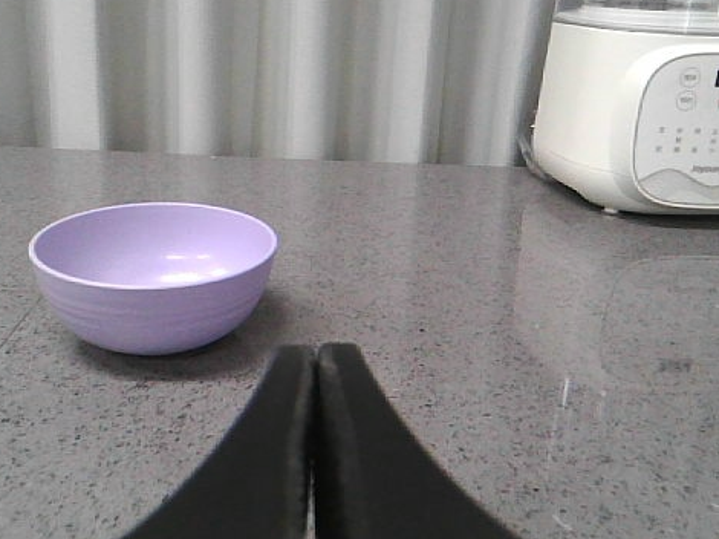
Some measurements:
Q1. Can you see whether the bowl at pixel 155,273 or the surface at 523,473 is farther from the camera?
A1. The bowl at pixel 155,273

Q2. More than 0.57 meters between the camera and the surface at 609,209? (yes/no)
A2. Yes

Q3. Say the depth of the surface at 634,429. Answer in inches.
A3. 15.3 inches

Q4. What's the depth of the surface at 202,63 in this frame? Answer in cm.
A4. 81.8 centimeters

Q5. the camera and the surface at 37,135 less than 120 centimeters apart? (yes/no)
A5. Yes

